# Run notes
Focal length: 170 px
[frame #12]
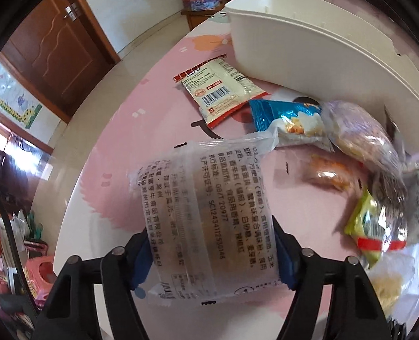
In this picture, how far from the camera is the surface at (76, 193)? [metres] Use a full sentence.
From where the picture was taken, the surface at (76, 193) is about 0.155 meters away.

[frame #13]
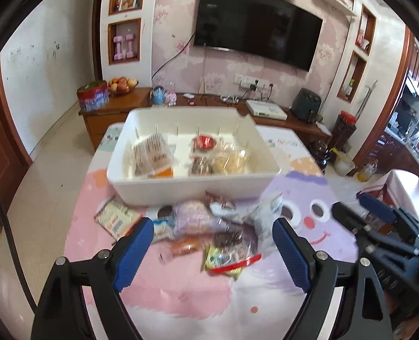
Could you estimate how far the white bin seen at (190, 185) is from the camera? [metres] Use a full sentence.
The distance between the lens and the white bin seen at (190, 185) is 0.271 meters.

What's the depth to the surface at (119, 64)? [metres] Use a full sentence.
The z-distance from the camera to the surface at (119, 64) is 1.046 meters.

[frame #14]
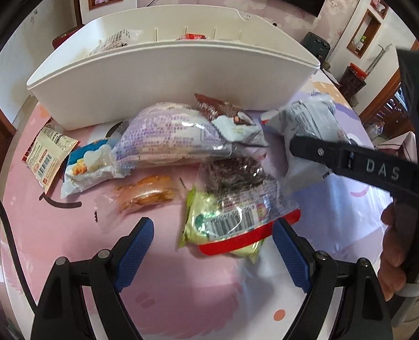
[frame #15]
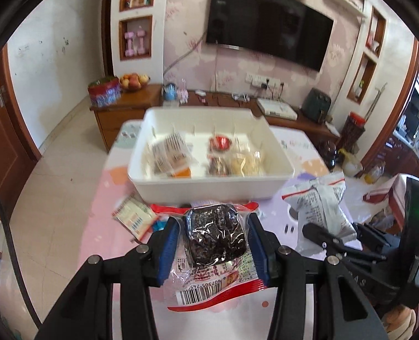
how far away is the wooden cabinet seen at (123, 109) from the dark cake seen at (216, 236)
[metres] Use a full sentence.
In the real scene, the dark cake seen at (216, 236) and the wooden cabinet seen at (123, 109) are separated by 1.169 meters, point to point.

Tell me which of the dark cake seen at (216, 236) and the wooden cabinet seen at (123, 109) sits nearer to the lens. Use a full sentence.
The dark cake seen at (216, 236) and the wooden cabinet seen at (123, 109) differ in depth, and the closer of them is the dark cake.

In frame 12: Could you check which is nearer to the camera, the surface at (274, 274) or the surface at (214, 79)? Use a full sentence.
Of the surface at (274, 274) and the surface at (214, 79), the lower depth value goes to the surface at (274, 274).

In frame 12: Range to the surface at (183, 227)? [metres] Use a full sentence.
The surface at (183, 227) has a depth from the camera of 0.086 meters.

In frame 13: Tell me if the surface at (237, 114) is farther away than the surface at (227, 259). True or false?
True.

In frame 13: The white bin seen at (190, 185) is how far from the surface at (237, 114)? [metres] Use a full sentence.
Measured in 3D, the distance from the surface at (237, 114) to the white bin seen at (190, 185) is 0.279 meters.

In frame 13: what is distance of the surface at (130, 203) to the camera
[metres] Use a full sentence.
The distance between the lens and the surface at (130, 203) is 0.291 meters.

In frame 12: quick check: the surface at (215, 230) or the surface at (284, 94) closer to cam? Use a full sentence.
Out of the surface at (215, 230) and the surface at (284, 94), closest to the camera is the surface at (215, 230).

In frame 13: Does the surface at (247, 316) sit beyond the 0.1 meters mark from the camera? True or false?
True.

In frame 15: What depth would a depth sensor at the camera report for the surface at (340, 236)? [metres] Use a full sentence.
The image puts the surface at (340, 236) at a depth of 0.142 meters.

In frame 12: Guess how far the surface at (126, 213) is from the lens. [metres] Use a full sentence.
The camera depth at the surface at (126, 213) is 0.139 meters.

